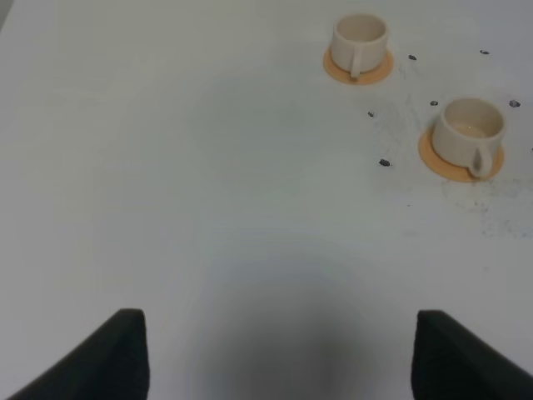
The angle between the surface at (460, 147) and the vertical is 3 deg.
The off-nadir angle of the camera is 36 deg.
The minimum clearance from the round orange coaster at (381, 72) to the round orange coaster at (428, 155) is 8 cm.
